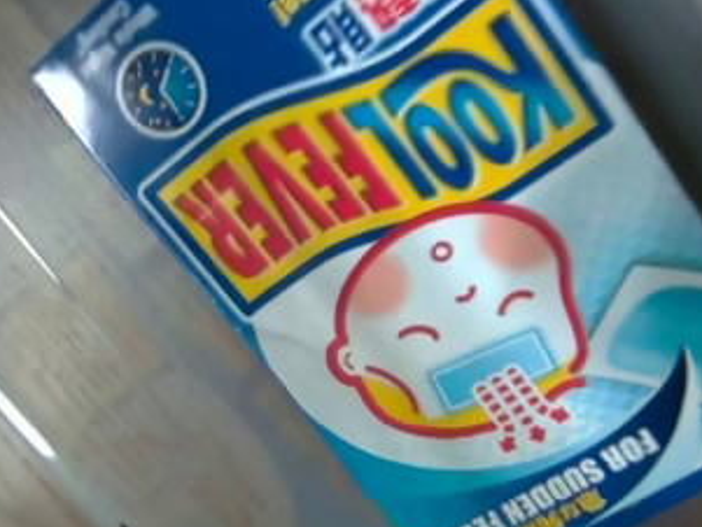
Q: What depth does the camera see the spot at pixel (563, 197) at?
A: 16.7 centimeters
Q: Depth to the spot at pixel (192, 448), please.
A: 23.1 centimeters
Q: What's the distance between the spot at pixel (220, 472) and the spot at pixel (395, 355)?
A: 8.6 centimeters
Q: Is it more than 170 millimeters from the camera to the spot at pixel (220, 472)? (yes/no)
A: Yes
